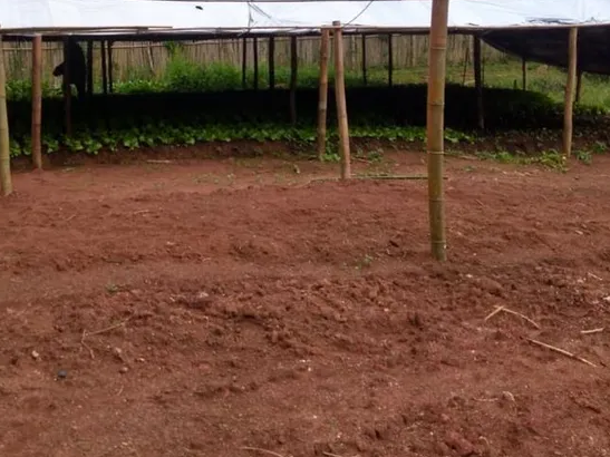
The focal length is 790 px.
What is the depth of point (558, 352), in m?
3.725
